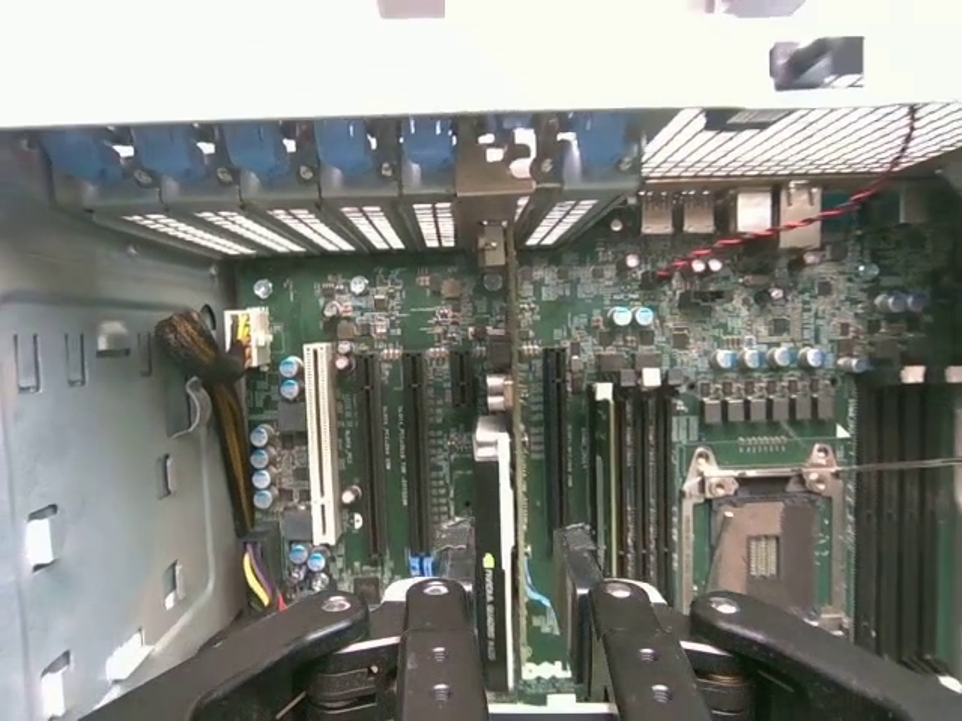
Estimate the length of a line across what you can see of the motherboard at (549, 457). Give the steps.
Actual span ≈ 31.0 cm
Edges: (254, 502), (938, 400)
Span in pixels = √((938 − 254)² + (502 − 400)²) = 692 px
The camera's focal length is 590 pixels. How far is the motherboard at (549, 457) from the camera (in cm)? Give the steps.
Depth = focal length × actual span / span in pixels = 590 × 31.0 / 692 = 26.4 cm
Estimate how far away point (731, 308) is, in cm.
26.3
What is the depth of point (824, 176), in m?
0.23
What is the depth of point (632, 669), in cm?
8.1
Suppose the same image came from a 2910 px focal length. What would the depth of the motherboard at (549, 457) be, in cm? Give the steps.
Depth = focal length × actual span / span in pixels = 2910 × 31.0 / 692 = 130.4 cm
